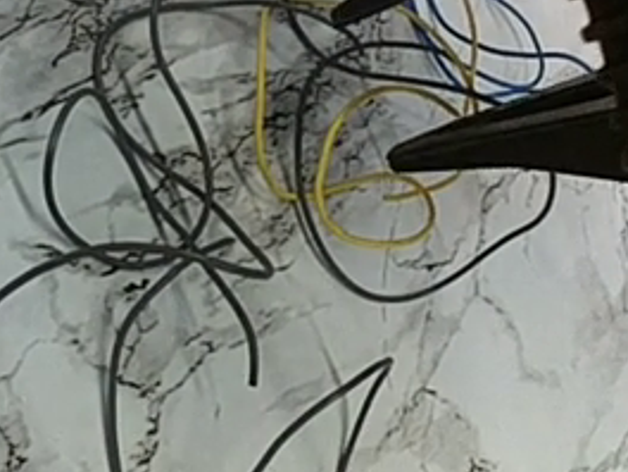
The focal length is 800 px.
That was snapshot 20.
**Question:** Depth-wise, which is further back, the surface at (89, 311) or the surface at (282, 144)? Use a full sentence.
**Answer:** Between the surface at (89, 311) and the surface at (282, 144), the object deeper in the scene is the surface at (282, 144).

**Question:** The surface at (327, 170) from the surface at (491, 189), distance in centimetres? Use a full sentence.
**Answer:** The direct distance between the surface at (327, 170) and the surface at (491, 189) works out to 7.6 centimeters.

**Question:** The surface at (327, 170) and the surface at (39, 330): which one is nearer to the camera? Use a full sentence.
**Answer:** In this photo, of the surface at (327, 170) and the surface at (39, 330), the one closer to the camera is the surface at (39, 330).

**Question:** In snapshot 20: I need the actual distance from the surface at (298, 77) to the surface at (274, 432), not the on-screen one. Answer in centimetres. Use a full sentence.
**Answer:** The actual distance between the surface at (298, 77) and the surface at (274, 432) is close to 10.1 centimeters.

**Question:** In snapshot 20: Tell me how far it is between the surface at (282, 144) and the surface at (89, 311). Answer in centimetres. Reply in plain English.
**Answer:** Straight-line distance, the surface at (282, 144) to the surface at (89, 311): 7.5 centimeters.

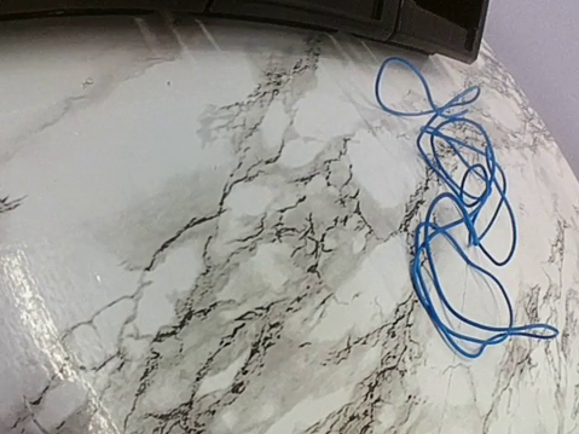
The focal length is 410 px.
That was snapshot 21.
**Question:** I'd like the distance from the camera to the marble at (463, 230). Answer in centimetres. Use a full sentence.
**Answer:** The marble at (463, 230) has a depth from the camera of 22.3 centimeters.

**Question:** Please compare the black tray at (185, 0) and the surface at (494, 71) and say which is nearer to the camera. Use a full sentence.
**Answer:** From the camera's viewpoint, the closer of the black tray at (185, 0) and the surface at (494, 71) is the black tray at (185, 0).

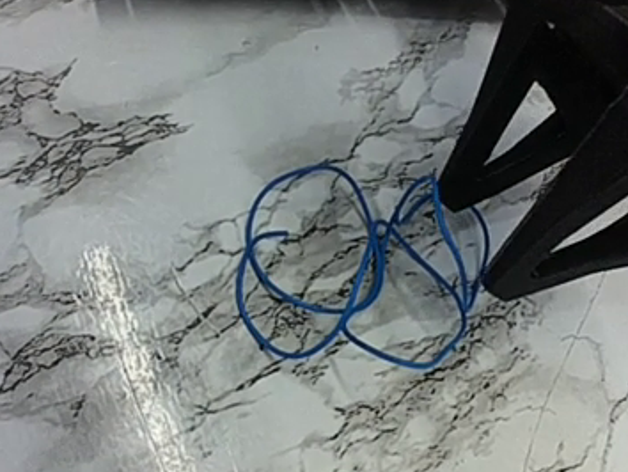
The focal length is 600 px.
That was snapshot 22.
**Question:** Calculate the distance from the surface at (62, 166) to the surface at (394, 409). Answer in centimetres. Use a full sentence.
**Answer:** As the crow flies, the surface at (62, 166) to the surface at (394, 409) is 15.1 centimeters.

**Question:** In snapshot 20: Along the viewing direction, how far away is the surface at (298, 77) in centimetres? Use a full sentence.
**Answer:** Measured from the camera, the surface at (298, 77) is 23.1 centimeters away.

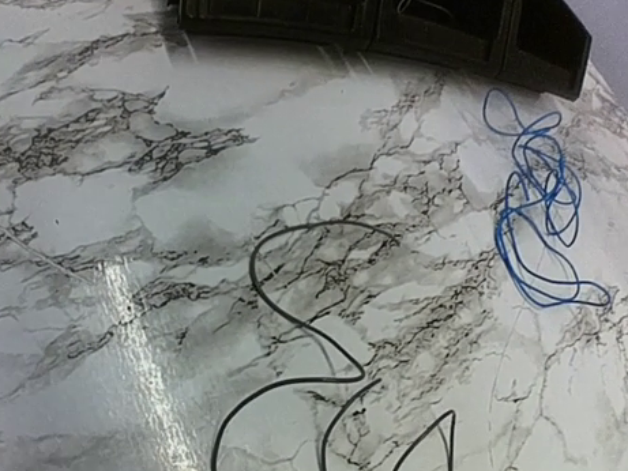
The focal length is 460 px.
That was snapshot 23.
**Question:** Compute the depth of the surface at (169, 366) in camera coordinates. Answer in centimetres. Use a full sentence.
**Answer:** The scene depth at the surface at (169, 366) is 17.3 centimeters.

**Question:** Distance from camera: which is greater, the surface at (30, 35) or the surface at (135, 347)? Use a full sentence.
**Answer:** Of the two, the surface at (30, 35) and the surface at (135, 347), the farther is the surface at (30, 35).

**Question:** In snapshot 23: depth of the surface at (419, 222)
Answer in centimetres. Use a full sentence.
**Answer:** In camera coordinates, the surface at (419, 222) has a depth of 26.0 centimeters.

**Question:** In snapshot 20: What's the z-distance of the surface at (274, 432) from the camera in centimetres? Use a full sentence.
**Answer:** The distance from the camera to the surface at (274, 432) is 20.3 centimeters.

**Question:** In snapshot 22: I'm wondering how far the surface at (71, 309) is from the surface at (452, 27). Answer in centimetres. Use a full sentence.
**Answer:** The segment joining the surface at (452, 27) and the surface at (71, 309) has a length of 23.9 centimeters.

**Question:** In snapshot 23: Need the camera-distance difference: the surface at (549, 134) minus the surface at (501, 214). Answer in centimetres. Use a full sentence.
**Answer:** The depth of the surface at (549, 134) minus the depth of the surface at (501, 214) comes out to 8.8 centimeters.

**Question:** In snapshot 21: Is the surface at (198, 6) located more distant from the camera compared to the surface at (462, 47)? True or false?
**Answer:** false

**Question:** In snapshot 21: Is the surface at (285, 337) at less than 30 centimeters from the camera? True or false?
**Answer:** true

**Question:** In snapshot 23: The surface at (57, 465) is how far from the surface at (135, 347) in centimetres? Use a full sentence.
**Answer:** The estimated distance from the surface at (57, 465) to the surface at (135, 347) is 5.8 centimeters.

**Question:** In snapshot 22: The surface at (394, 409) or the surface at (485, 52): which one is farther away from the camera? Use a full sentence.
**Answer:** Seen from the camera, of the surface at (394, 409) and the surface at (485, 52) the further one is the surface at (485, 52).

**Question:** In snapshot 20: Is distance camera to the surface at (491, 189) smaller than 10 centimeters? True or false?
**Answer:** false

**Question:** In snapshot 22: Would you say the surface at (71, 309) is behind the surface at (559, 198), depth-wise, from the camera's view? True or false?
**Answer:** true

